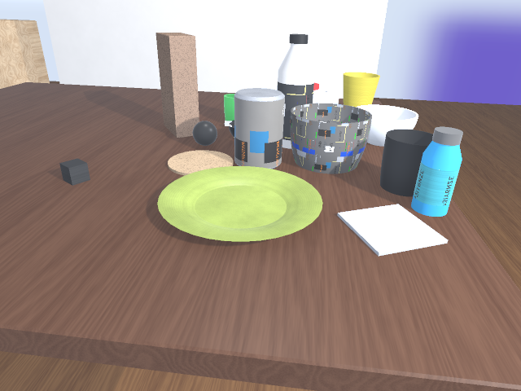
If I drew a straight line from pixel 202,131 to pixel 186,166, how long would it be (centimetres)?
9.7 centimeters
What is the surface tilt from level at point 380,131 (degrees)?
68 degrees
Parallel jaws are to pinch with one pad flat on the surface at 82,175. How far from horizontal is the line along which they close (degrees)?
0 degrees
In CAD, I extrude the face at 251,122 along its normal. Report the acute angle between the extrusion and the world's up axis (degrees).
90 degrees
